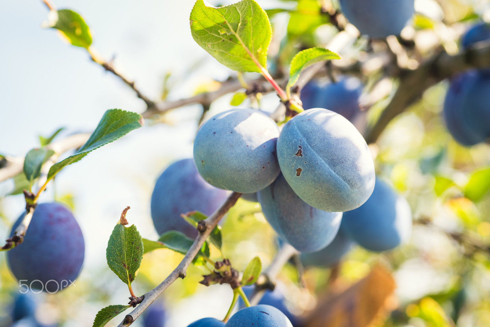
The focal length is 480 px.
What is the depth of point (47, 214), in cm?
23.6
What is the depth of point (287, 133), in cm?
17.8
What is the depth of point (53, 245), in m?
0.229
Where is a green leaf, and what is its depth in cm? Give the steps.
Position in the image: (102, 135)
Edge pixels: (47, 175), (134, 112)
Size in the image = √((134 − 47)² + (175 − 112)²) = 107 px
Real size ≈ 4.6 cm
Depth = focal length × real size / size in the image = 480 × 4.6 / 107 = 20.6 cm
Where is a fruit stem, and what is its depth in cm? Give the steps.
Position in the image: (231, 305)
Edge pixels: (225, 322), (237, 289)
Size in the image = √((237 − 225)² + (322 − 289)²) = 35 px
Real size ≈ 1.6 cm
Depth = focal length × real size / size in the image = 480 × 1.6 / 35 = 21.9 cm
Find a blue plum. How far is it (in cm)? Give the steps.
Position in the image: (326, 161)
Edge pixels: (293, 117), (359, 205)
Size in the image = √((359 − 293)² + (205 − 117)²) = 110 px
Real size ≈ 4.0 cm
Depth = focal length × real size / size in the image = 480 × 4.0 / 110 = 17.5 cm
